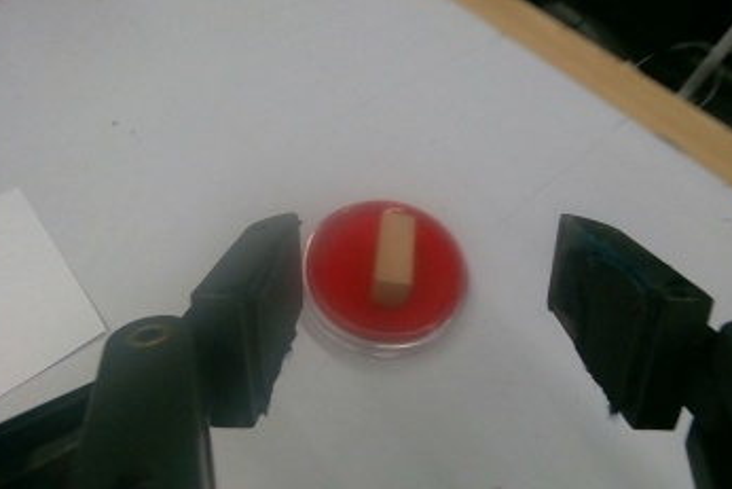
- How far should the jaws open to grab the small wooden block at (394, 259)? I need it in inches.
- 0.6 inches
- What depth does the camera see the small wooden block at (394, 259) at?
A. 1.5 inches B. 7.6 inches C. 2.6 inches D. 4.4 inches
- B. 7.6 inches
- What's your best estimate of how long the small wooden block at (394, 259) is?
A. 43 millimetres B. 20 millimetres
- A. 43 millimetres
